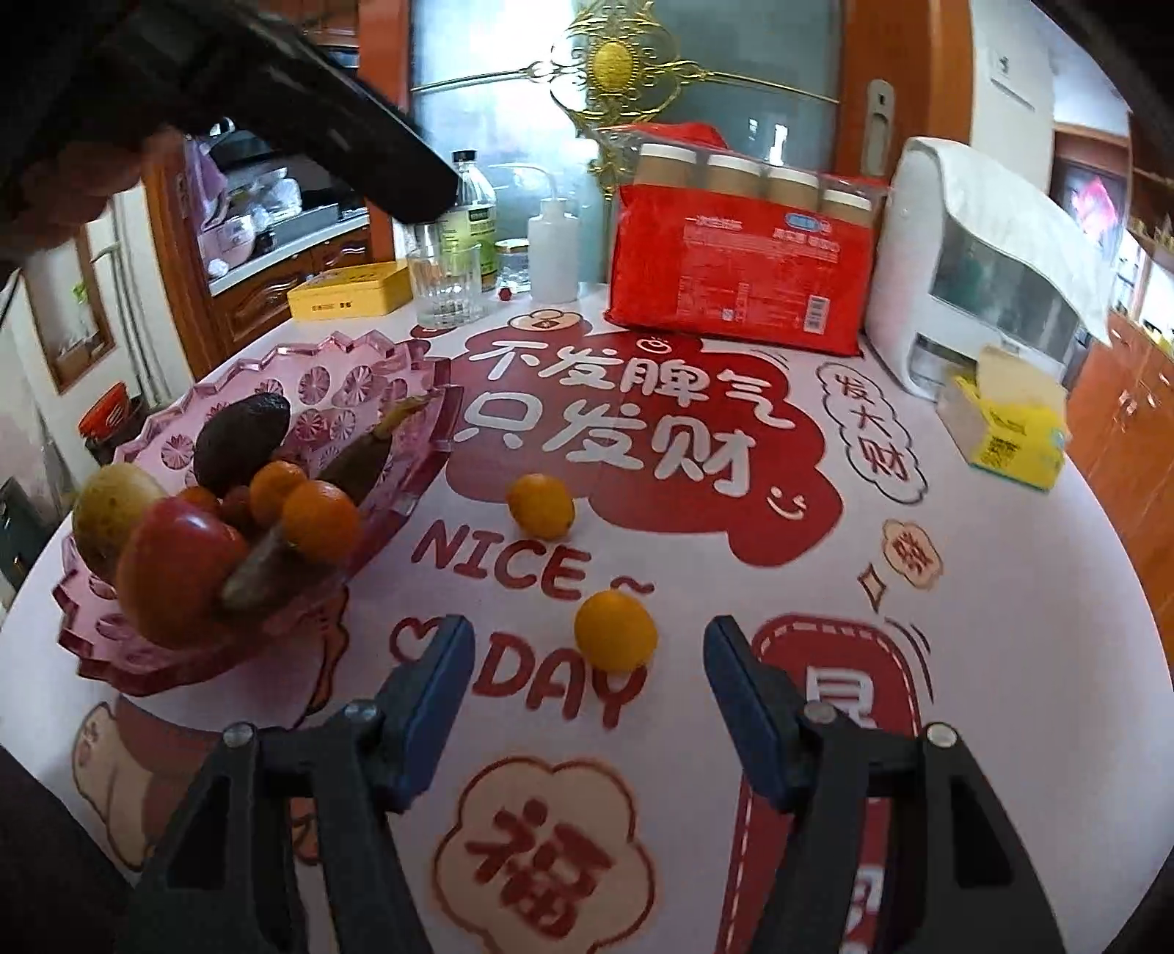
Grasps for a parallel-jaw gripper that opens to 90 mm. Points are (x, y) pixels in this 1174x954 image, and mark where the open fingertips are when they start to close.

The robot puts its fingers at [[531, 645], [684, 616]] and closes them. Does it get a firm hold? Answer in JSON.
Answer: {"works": true}

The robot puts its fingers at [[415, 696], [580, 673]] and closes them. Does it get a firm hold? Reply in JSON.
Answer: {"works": false, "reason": "finger_hits_object"}

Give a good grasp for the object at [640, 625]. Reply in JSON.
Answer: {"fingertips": [[550, 636], [678, 653]]}

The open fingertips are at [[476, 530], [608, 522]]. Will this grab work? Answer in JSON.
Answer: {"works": true}

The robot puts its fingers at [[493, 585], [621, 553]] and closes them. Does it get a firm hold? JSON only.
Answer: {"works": false, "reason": "misses"}

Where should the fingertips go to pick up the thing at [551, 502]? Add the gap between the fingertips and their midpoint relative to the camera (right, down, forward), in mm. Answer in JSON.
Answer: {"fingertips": [[481, 528], [598, 504]], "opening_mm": 65, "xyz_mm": [-26, 6, 239]}

